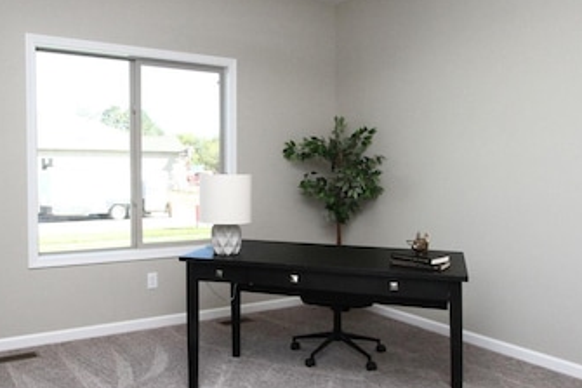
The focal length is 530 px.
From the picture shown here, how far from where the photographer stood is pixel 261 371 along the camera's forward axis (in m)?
3.29

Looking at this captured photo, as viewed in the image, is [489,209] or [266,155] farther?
[266,155]

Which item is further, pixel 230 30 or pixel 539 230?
pixel 230 30

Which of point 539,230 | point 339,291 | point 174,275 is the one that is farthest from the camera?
point 174,275

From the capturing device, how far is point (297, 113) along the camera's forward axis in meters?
5.01

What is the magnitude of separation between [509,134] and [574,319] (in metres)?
1.27

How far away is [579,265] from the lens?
342 cm

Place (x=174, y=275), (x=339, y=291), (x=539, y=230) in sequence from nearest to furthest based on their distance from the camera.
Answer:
1. (x=339, y=291)
2. (x=539, y=230)
3. (x=174, y=275)

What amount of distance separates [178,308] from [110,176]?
1.22 m

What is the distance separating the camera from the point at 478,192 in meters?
4.01

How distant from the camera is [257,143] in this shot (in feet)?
15.6

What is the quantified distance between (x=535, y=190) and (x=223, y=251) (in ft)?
6.99

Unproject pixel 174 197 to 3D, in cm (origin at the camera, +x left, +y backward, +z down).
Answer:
(101, -444, 3)

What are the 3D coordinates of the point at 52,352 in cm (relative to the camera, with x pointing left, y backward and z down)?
(168, -351, 111)

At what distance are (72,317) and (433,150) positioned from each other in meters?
3.10

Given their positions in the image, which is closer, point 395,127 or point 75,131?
point 75,131

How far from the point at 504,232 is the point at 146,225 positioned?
107 inches

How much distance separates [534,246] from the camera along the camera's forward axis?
144 inches

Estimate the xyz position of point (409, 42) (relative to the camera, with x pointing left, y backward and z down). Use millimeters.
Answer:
(-951, -4527, -1237)

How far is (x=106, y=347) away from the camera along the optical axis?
366cm

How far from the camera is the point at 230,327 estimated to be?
4.23 m

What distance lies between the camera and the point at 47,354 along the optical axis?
3476 mm

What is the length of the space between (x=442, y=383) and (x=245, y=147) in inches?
99.3
